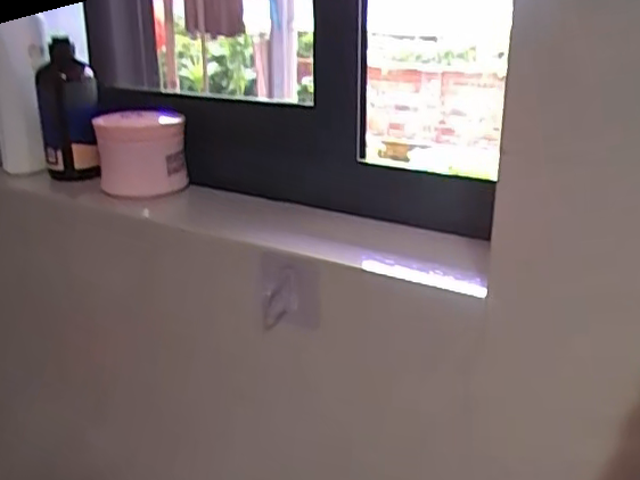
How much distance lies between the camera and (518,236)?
60.6cm

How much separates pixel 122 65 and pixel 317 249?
0.48 meters

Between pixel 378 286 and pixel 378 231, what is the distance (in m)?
0.13

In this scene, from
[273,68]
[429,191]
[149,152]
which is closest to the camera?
[429,191]

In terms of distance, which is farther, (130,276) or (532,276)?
(130,276)

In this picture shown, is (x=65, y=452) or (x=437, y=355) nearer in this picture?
(x=437, y=355)

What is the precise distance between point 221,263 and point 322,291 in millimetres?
128

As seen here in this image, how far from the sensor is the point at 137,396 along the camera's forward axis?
84.2cm

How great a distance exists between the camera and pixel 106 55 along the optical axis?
36.30 inches

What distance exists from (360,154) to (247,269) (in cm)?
17.4

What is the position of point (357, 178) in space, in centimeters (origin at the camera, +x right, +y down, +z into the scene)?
(4.0, -6.7, 73.4)

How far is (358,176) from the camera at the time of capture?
28.74 inches

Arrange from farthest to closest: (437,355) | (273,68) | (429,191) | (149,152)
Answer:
(273,68)
(149,152)
(429,191)
(437,355)

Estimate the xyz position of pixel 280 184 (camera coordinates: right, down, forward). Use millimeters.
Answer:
(-47, -67, 819)

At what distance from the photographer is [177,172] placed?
0.78 metres

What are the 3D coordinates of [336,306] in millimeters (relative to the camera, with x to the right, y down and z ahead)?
(15, 59, 603)

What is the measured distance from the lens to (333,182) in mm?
754

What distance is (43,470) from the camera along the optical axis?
0.92 metres

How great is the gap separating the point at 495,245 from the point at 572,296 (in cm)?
8.8

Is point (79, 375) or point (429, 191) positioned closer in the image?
point (429, 191)

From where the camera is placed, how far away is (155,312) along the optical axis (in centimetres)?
78.8

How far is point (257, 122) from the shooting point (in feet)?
2.60

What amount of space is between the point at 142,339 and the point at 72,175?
221 mm
